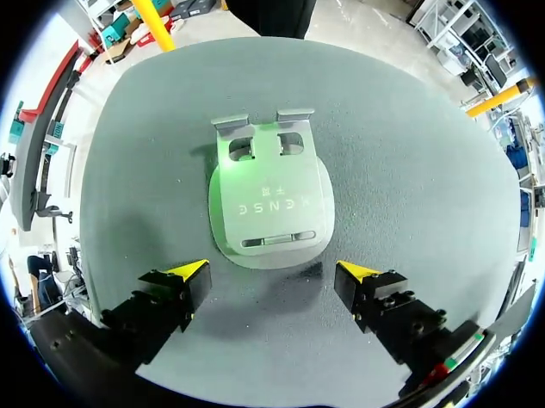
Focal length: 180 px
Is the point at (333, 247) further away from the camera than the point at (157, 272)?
Yes.
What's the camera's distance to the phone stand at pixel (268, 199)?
10 cm.
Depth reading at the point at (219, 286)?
12 cm.
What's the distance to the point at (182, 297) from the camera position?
7 cm.
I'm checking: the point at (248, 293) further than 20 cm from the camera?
No.
